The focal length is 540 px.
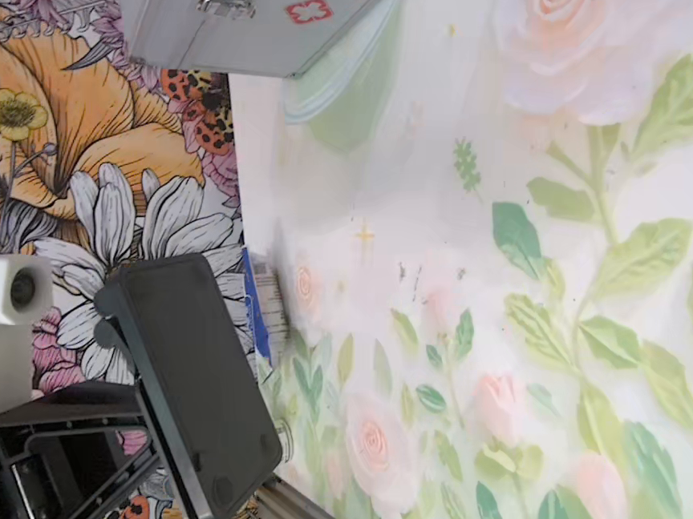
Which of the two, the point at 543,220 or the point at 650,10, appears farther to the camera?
the point at 543,220

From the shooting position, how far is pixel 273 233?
0.644 m

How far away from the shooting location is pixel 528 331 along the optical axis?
31.7 cm

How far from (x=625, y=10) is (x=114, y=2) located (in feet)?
2.260

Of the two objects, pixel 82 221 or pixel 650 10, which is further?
pixel 82 221

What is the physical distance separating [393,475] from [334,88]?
0.324 m

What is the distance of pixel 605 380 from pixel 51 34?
0.730 metres

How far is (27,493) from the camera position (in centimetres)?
25.1

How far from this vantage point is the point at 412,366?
1.391 feet

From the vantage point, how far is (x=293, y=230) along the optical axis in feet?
1.951

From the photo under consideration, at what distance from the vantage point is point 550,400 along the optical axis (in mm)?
308

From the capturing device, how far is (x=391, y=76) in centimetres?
41.6

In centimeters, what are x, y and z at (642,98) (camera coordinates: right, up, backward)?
(14.2, 7.1, -24.5)

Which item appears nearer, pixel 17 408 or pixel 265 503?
pixel 17 408

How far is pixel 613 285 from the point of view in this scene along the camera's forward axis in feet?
0.876

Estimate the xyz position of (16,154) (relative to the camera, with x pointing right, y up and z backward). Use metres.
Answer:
(-0.390, 0.118, -0.676)

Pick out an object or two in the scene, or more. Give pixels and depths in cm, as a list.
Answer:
- held phone stand (196, 387): 24.7 cm

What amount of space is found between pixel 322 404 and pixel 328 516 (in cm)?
11.4
